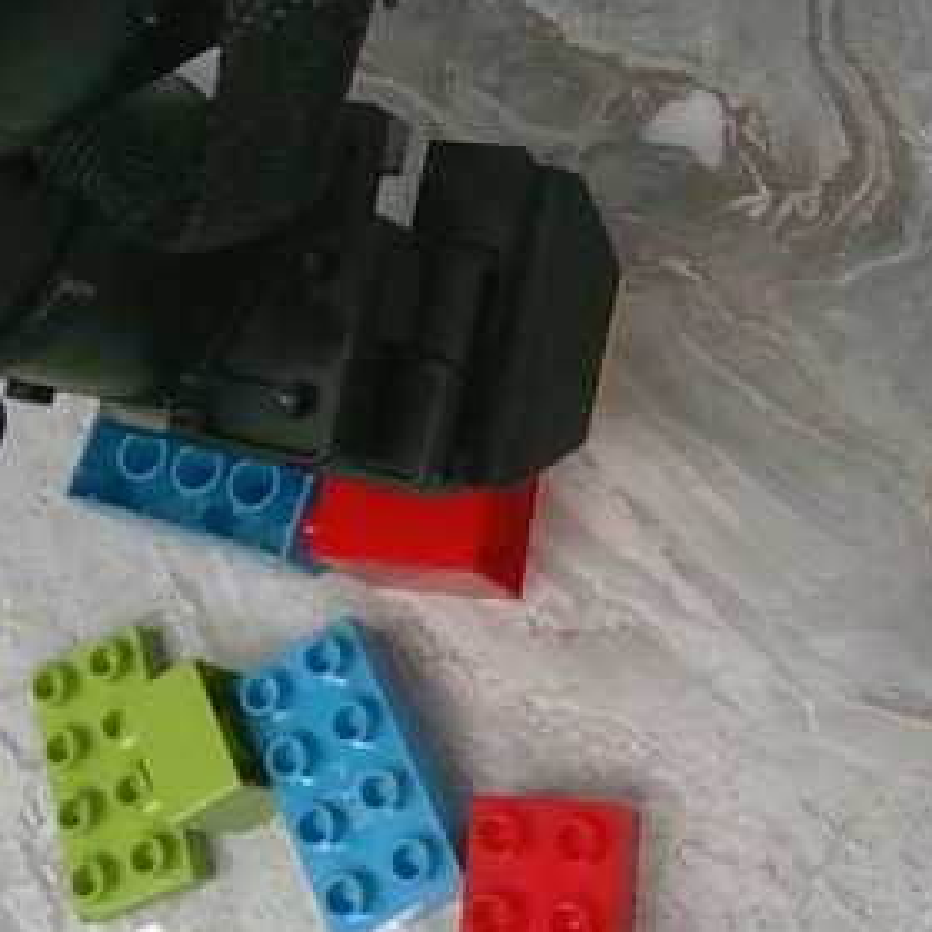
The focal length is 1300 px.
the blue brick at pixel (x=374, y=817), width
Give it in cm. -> About 3.3 cm.
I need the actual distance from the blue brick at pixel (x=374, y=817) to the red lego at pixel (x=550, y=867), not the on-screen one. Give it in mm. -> About 40 mm.
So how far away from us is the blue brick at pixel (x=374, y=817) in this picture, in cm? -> 27.3 cm or so.
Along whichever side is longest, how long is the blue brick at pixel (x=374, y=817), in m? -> Roughly 0.063 m.
